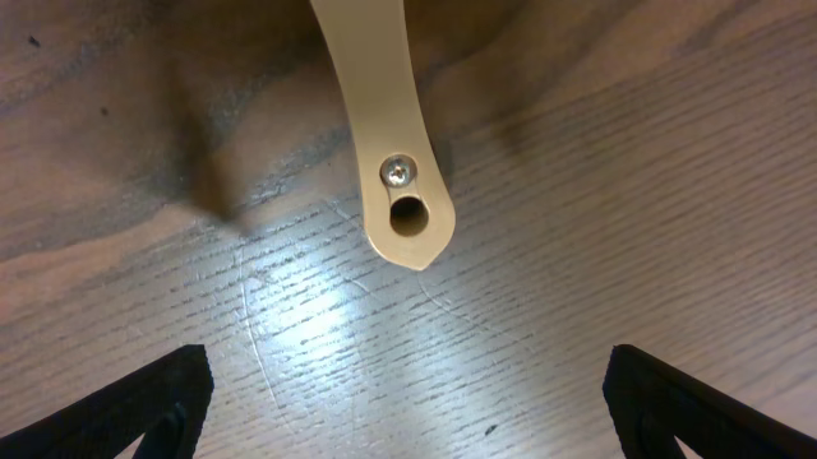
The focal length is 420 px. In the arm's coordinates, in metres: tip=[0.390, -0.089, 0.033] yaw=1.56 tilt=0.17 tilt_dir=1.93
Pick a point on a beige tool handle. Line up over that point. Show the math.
Beige tool handle: pixel (410, 218)
Going straight down, the gripper lands at: (383, 286)
Error right in the picture: about 0.007 m
Error up in the picture: about 0.028 m
Picture right, in the arm's axes = (cos(yaw), sin(yaw)) = (cos(1.56), sin(1.56)) = (0.011, 1.000)
Picture up, in the arm's axes = (-sin(yaw), cos(yaw)) = (-1.000, 0.011)
Move = error right * picture right + error up * picture up = 0.007 * (0.011, 1.000) + 0.028 * (-1.000, 0.011) = (-0.028, 0.007) m
Goal = tip + move = (0.390, -0.089) + (-0.028, 0.007) = (0.362, -0.082) m
Distance to move = sqrt((-0.028)^2 + 0.007^2) = 0.029 m
Lined up already (within 0.02 m)? 0.029 >= 0.02, so no
